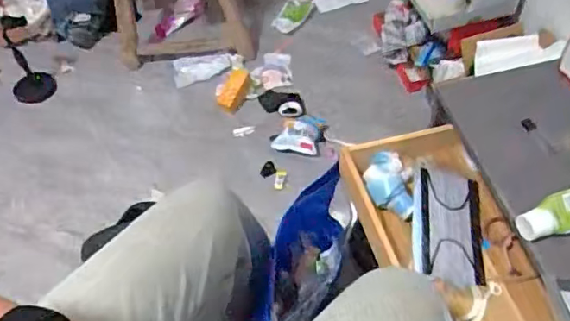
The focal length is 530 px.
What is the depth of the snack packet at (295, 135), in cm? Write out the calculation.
Edge pixels: (270, 138), (324, 137)
Actual span ≈ 12.8 cm
Span in pixels = √((324 − 270)² + (138 − 137)²) = 54 px
Depth = focal length × actual span ÷ span in pixels = 530 × 12.8 ÷ 54 = 125.6 cm
